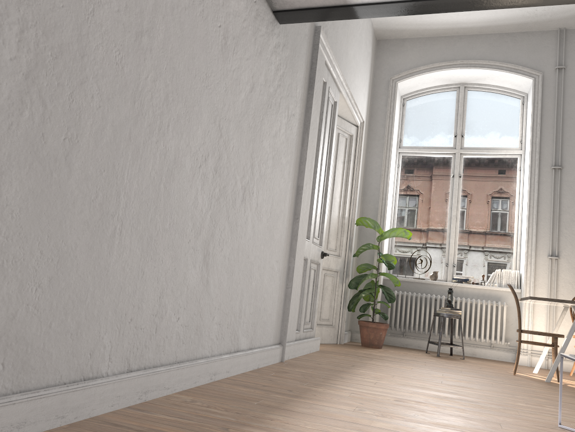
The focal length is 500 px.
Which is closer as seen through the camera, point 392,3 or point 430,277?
point 392,3

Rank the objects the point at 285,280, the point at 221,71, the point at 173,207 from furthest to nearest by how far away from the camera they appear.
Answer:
the point at 285,280 → the point at 221,71 → the point at 173,207

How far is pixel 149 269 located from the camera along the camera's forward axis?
225 centimetres

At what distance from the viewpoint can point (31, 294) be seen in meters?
1.63

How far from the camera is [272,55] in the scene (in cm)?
351

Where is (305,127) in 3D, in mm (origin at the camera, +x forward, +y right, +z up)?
(4321, 153, 805)

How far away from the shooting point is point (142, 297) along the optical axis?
222cm

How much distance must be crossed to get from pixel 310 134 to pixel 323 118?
0.50m

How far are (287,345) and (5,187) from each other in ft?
9.81

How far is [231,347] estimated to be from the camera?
10.3ft

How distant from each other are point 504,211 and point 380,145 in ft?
6.42

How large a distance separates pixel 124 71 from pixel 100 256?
74 cm

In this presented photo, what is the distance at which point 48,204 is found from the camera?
65.9 inches

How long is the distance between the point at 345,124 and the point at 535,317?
338 cm

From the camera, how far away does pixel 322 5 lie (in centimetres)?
332

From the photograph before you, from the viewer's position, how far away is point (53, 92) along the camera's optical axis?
1667 mm

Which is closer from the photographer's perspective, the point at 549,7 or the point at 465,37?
the point at 549,7

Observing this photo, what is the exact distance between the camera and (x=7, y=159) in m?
1.51

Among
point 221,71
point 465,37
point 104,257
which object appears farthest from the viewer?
point 465,37

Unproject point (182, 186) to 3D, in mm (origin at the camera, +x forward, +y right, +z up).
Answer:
(2481, -522, 168)

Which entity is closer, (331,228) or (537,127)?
(331,228)

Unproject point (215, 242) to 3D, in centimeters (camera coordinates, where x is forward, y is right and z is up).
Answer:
(286, -41, -13)

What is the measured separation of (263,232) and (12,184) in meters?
2.15
